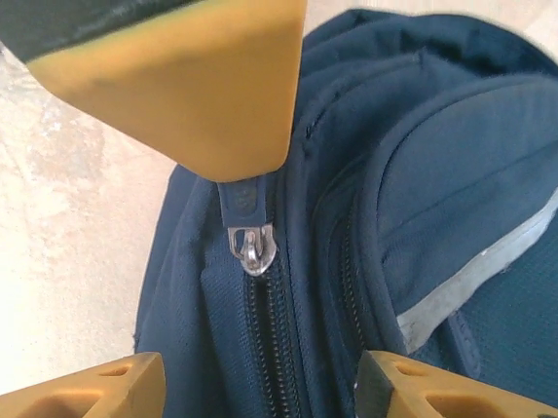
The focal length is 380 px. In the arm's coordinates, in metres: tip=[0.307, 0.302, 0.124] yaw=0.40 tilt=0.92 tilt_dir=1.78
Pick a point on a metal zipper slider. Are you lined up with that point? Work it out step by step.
Metal zipper slider: at (253, 246)
Spot straight below the gripper: (248, 375)
Gap right in the image ≈ -0.004 m
Gap up in the image ≈ 0.028 m
Image right, in the arm's axes = (cos(yaw), sin(yaw)) = (cos(0.40), sin(0.40)) = (0.921, 0.389)
Image up, in the arm's axes = (-sin(yaw), cos(yaw)) = (-0.389, 0.921)
Move = gap right × image right + gap up × image up = -0.004 × (0.921, 0.389) + 0.028 × (-0.389, 0.921) = (-0.015, 0.024) m
Target = tip + move = (0.307, 0.302) + (-0.015, 0.024) = (0.292, 0.326) m
Length of the move = √((-0.015)² + 0.024²) = 0.028 m
Lined up (within 0.02 m)? 0.028 ≥ 0.02, so no
